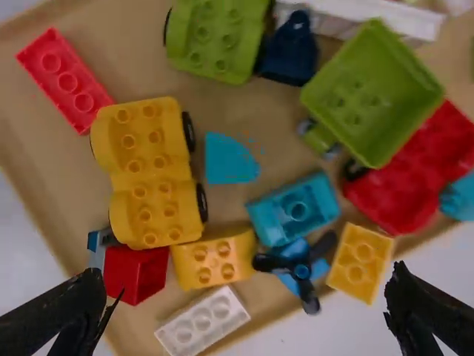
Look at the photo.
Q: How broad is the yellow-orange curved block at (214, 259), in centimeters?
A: Best guess: 4.1 centimeters.
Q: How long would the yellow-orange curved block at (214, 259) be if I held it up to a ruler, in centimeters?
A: I'd guess 5.8 centimeters.
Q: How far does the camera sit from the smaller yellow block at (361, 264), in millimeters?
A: 198 millimeters.
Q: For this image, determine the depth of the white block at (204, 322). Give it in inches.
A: About 8.4 inches.
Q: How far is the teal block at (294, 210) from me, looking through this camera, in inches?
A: Estimated at 7.8 inches.
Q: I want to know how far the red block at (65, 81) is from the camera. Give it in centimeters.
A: It's 19.5 centimeters away.
